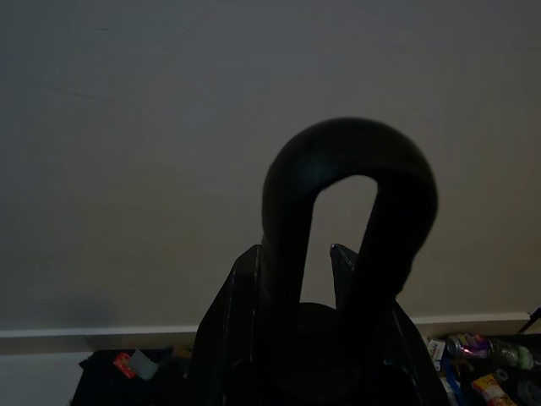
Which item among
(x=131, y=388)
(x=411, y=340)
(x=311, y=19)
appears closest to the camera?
(x=411, y=340)

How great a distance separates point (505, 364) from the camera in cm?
86.1

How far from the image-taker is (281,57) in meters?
0.41

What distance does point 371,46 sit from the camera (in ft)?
1.35

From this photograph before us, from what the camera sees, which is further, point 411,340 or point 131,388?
point 131,388

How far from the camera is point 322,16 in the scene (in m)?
0.39

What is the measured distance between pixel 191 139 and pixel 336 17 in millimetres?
237

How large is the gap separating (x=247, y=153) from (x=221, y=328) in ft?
1.43

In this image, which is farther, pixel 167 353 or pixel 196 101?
pixel 167 353

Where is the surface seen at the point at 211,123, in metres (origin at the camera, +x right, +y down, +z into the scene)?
(-0.086, -0.108, 0.458)

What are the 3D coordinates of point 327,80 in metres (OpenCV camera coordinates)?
(0.066, -0.157, 0.434)

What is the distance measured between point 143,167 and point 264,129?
0.18 metres

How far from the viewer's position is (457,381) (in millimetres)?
836

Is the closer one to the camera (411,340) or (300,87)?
(411,340)

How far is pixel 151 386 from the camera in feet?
2.54

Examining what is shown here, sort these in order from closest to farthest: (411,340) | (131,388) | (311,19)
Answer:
1. (411,340)
2. (311,19)
3. (131,388)

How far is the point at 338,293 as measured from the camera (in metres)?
0.09

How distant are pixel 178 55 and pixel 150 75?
44 mm

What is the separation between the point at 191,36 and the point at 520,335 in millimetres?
1109

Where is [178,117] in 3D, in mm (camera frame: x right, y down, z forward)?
(-128, -113, 450)

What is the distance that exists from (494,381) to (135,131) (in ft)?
3.14

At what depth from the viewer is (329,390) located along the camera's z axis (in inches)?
2.63

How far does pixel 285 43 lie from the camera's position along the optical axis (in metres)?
0.40
